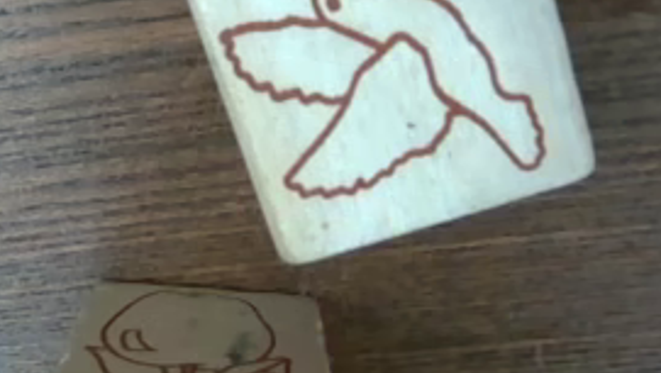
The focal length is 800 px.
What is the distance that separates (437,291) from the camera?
4.31 inches

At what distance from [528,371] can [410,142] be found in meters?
0.054

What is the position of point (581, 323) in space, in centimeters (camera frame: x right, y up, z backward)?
(3.2, -1.8, -11.2)

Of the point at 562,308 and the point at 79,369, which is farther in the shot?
the point at 562,308

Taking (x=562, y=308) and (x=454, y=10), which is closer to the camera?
(x=454, y=10)

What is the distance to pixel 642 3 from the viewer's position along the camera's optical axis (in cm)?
10.1

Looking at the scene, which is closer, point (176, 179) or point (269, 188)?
point (269, 188)

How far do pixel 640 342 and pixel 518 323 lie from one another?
0.016 metres

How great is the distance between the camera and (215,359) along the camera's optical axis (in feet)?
0.289

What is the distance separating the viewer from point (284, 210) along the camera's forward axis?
73 millimetres

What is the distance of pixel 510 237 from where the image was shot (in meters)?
0.108

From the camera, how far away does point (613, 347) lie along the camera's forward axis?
113 millimetres

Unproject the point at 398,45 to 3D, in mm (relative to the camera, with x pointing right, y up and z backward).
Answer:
(6, 12, -69)

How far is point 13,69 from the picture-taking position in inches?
3.85

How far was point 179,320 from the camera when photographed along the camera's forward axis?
97 mm

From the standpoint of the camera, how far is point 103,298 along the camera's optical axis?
0.328 feet

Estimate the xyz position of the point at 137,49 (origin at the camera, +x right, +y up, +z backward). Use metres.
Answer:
(-0.025, 0.017, -0.098)

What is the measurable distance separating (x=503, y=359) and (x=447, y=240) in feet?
0.062

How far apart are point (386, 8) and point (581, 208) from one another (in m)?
0.051

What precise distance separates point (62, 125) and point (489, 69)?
5.7cm
